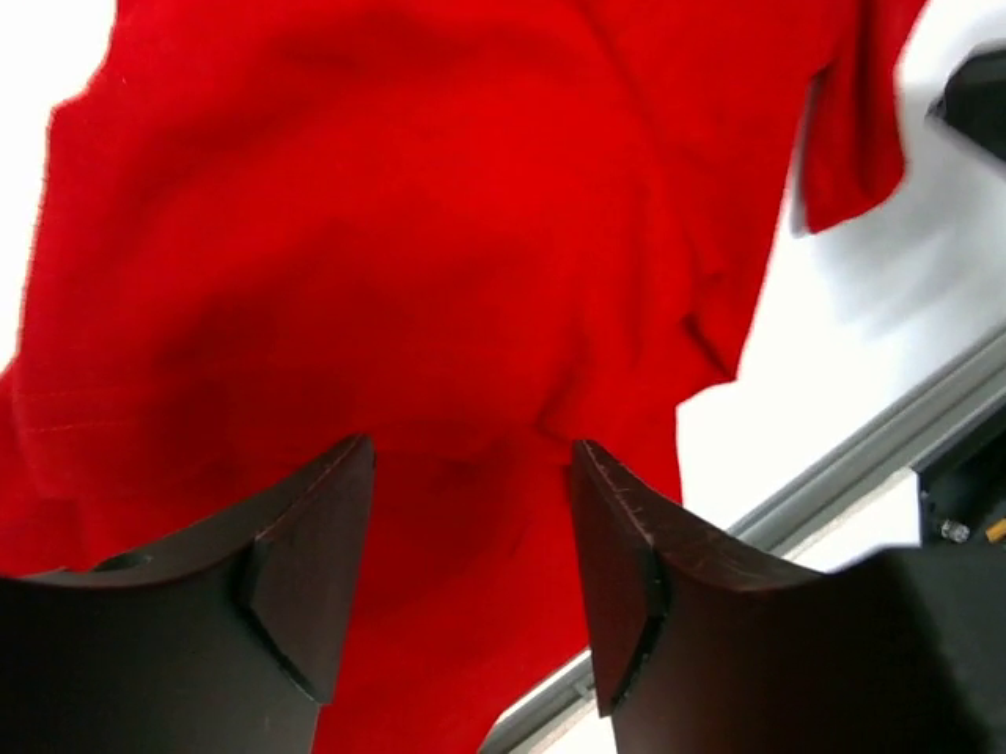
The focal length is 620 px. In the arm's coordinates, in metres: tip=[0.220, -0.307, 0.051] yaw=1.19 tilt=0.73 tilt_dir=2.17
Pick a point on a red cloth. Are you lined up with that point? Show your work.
Red cloth: at (459, 231)
Where the gripper would land, going straight down: (414, 405)
Offset right in the image ≈ 0.016 m
Offset up in the image ≈ 0.049 m
Image right, in the arm's axes = (cos(yaw), sin(yaw)) = (cos(1.19), sin(1.19)) = (0.372, 0.928)
Image up, in the arm's axes = (-sin(yaw), cos(yaw)) = (-0.928, 0.372)
Move = offset right × image right + offset up × image up = 0.016 × (0.372, 0.928) + 0.049 × (-0.928, 0.372) = (-0.040, 0.033) m
Goal = tip + move = (0.220, -0.307) + (-0.040, 0.033) = (0.180, -0.274) m
Length of the move = √((-0.040)² + 0.033²) = 0.052 m
Lined up (within 0.02 m)? 0.052 ≥ 0.02, so no
